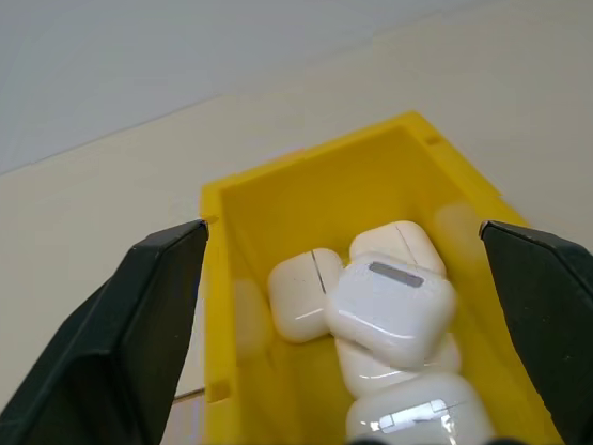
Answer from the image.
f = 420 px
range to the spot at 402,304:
176 mm
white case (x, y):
390,307
